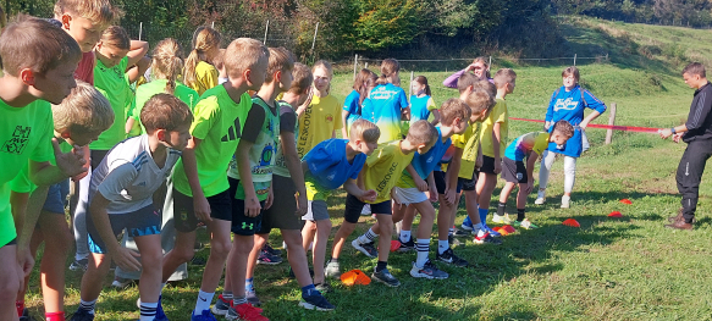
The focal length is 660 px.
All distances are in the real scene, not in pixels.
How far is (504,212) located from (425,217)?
3095 millimetres

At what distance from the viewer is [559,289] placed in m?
5.40

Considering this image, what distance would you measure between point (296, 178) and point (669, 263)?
424 cm

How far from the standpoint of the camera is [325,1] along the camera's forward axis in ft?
104

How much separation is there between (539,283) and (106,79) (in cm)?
378

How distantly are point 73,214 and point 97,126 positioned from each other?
1.69 meters

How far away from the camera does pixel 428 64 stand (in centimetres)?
3445

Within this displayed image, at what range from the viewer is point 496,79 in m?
8.22

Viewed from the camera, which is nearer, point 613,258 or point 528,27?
point 613,258

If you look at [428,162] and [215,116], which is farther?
[428,162]

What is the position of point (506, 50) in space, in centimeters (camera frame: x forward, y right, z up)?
(4180, 952, 697)

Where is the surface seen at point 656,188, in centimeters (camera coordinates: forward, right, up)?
(1151, 524, -49)

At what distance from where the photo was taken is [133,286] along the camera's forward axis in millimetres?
4886

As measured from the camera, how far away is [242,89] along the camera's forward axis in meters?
4.02

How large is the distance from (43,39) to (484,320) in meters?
3.34

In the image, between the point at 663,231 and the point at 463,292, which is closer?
the point at 463,292

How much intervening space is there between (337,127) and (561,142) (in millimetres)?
3679

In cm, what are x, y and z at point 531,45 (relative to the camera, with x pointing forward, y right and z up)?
(4409, 1175, 768)

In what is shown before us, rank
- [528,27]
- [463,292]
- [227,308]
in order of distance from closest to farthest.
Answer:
[227,308] < [463,292] < [528,27]

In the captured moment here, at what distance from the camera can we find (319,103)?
688cm

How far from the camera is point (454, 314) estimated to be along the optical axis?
466cm

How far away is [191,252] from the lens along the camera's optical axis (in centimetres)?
416

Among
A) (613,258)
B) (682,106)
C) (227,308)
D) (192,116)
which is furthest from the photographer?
(682,106)
